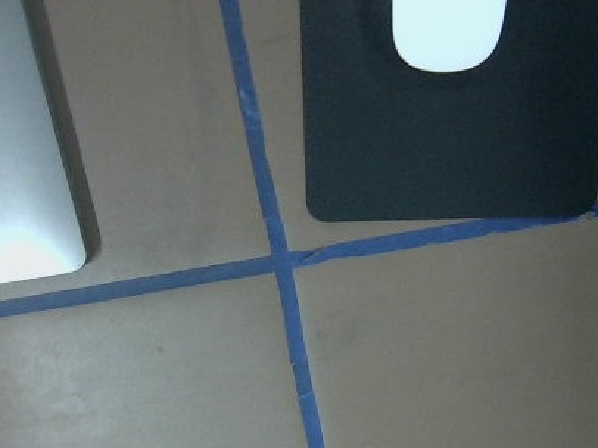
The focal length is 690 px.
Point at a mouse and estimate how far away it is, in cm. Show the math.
Position in the image: (451, 12)
Edge pixels: (392, 12), (504, 12)
Size in pixels = 504 − 392 = 112 px
True size ≈ 5.7 cm
Distance = focal length × true size / size in pixels = 690 × 5.7 / 112 = 35.1 cm
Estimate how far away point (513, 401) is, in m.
0.419
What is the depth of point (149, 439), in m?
0.425
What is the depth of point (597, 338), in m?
0.410
